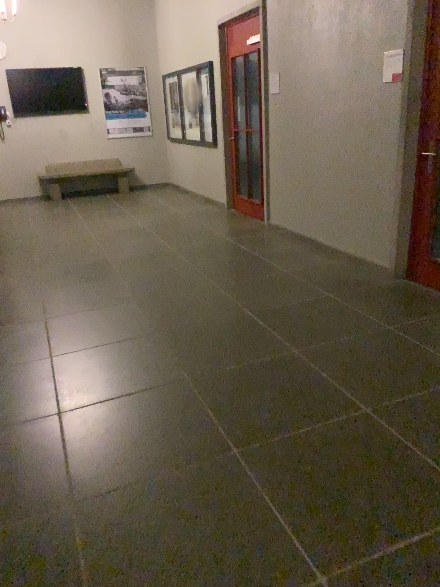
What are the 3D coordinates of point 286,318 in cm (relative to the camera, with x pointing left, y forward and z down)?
(-47, 337, 22)

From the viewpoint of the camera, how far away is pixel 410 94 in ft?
11.6

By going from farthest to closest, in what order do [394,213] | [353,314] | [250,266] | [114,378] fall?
[250,266] → [394,213] → [353,314] → [114,378]

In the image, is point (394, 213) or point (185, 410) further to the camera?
point (394, 213)

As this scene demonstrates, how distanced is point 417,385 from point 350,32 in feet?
9.83

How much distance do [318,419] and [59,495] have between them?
3.84 ft

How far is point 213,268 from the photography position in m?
4.55

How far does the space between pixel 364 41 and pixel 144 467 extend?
11.8 feet

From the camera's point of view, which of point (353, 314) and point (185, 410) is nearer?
point (185, 410)

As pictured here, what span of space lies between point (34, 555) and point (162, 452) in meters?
0.64

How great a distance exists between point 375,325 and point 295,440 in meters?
1.30

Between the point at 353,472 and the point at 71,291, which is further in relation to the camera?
the point at 71,291

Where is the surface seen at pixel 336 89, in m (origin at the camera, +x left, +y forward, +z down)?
(-1.04, 4.30, -1.74)

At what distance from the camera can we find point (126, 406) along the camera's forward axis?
98.3 inches

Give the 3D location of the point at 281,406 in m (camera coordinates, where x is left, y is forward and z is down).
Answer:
(-0.31, 2.41, 0.59)

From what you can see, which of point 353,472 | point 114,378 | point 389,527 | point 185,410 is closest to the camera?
point 389,527

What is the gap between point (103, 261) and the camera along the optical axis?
4.97 meters

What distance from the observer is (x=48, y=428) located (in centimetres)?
236

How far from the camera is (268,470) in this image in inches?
78.3

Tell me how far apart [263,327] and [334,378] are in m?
0.75

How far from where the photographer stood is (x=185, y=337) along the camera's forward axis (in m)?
3.21

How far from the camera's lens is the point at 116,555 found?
1.65 m

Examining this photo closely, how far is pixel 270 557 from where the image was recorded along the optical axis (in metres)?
1.61
